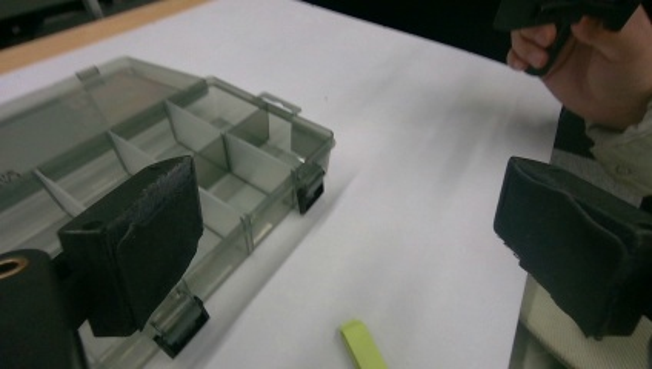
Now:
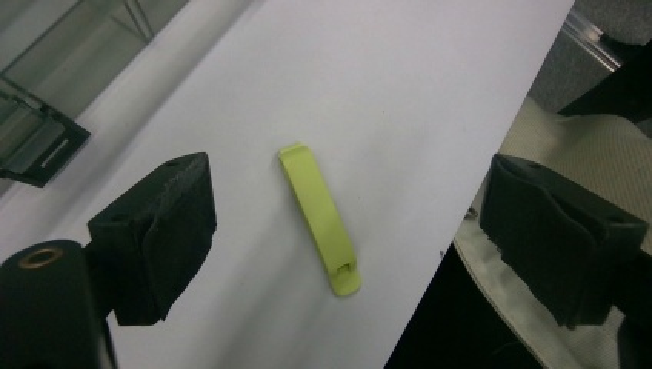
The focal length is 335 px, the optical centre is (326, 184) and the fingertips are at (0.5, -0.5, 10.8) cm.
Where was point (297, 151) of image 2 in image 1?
[354, 324]
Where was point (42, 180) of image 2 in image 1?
[174, 354]
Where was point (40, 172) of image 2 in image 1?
[176, 347]
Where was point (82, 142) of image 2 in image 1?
[202, 324]
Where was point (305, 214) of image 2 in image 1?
out of view
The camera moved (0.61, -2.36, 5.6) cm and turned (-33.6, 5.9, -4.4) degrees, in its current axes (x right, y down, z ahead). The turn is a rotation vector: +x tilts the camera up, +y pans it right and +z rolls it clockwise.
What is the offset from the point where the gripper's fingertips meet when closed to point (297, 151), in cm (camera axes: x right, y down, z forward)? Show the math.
Same point in image 1: (354, 324)
Lens distortion: small
Corrected for the turn = (354, 324) rotated by (33.6, -5.9, 4.4) degrees = (315, 120)
Disparity in y = 120 - 151 = -31 px
Pixels from centre = 120 - 184 = -64 px
Depth = (focal length · move down - pixels from centre · move ahead) / disparity = (335 · (-2.36) - (-64) · 5.6) / (-31) = (-790.6 - (-358.4)) / (-31) = -432.2 / (-31) = 13.9 cm
Right of the camera = (x - centre x) · depth / focal length = (297 - 326) · 13.9 / 335 = -1.2 cm
Down from the camera = (y - centre y) · depth / focal length = (151 - 184) · 13.9 / 335 = -1.4 cm
Offset = (right, down, depth) - fingertips = (-1.2, -1.4, 13.9) - (0.5, -0.5, 10.8) = (-1.7, -0.9, 3.1) cm
If I closed now, would that point be between the fingertips? no
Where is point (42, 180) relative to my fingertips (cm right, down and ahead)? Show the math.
Same point in image 1: (174, 354)
Lens distortion: small
Corrected for the turn = (174, 354) rotated by (33.6, -5.9, 4.4) degrees = (142, 135)
Disparity in x = 142 - 42 = 100 px
Pixels from centre = 142 - 326 = -184 px
Depth = (focal length · move right - pixels from centre · move ahead) / disparity = (335 · 0.61 - (-184) · 5.6) / 100 = (204.35 - (-1030.4)) / 100 = 1234.75 / 100 = 12.3 cm
Right of the camera ≈ -10.6 cm
Down from the camera ≈ -0.2 cm
Offset = (right, down, depth) - fingertips = (-10.6, -0.2, 12.3) - (0.5, -0.5, 10.8) = (-11.1, 0.3, 1.5) cm
If I closed now, would that point be between the fingertips? no
